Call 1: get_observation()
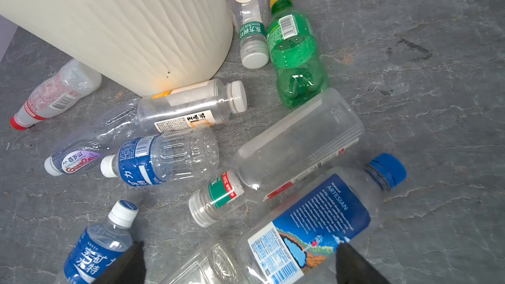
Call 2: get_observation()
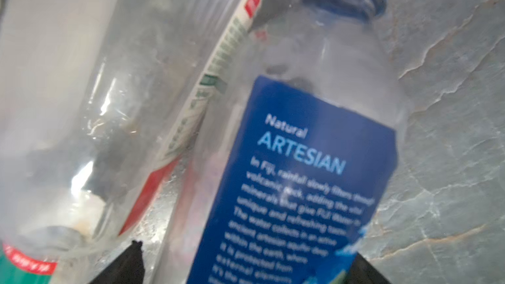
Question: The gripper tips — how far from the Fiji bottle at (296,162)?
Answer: 0.058 m.

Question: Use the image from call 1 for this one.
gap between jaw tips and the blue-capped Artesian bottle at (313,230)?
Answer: 0.127 m.

